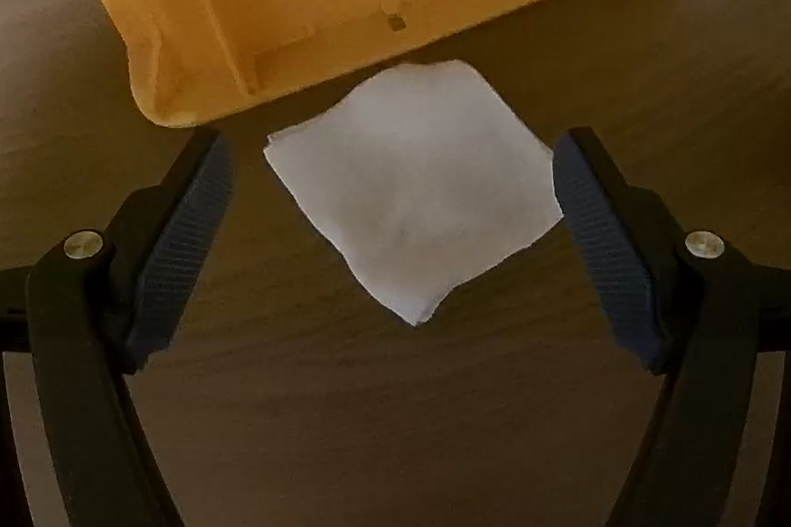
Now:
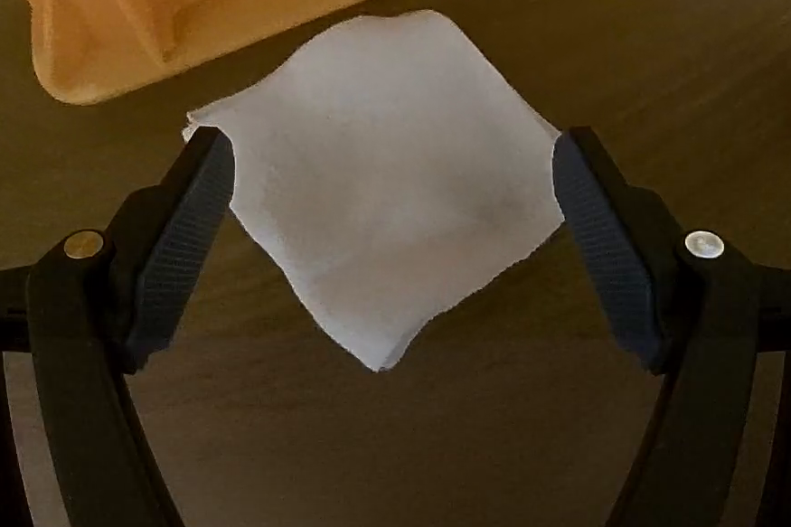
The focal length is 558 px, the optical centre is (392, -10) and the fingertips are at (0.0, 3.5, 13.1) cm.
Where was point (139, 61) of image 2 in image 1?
[229, 94]
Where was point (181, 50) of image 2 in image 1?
[263, 86]
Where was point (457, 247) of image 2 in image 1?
[474, 238]
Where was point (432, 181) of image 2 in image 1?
[455, 189]
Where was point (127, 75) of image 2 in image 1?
[218, 105]
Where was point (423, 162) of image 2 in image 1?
[448, 176]
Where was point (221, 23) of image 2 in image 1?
[295, 66]
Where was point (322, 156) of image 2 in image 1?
[370, 170]
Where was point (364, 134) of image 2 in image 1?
[403, 154]
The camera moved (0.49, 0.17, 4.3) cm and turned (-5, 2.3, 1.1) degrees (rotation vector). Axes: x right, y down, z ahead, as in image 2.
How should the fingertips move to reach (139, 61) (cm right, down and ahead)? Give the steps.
Same point in image 1: (229, 94)
Lens distortion: too large to triangulate
Depth by eye ≈ 13.7 cm
Right of the camera ≈ -6.8 cm
Down from the camera ≈ 1.9 cm
Offset = (right, down, depth) − fingertips = (-6.8, 1.9, 13.7) − (0.0, 3.5, 13.1) = (-6.8, -1.6, 0.6) cm
Between the fingers? no
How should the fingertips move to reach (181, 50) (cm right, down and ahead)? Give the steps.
Same point in image 1: (263, 86)
Lens distortion: too large to triangulate
Depth by eye ≈ 14.1 cm
Right of the camera ≈ -5.7 cm
Down from the camera ≈ 1.6 cm
Offset = (right, down, depth) − fingertips = (-5.7, 1.6, 14.1) − (0.0, 3.5, 13.1) = (-5.7, -1.9, 1.0) cm
Between the fingers? no
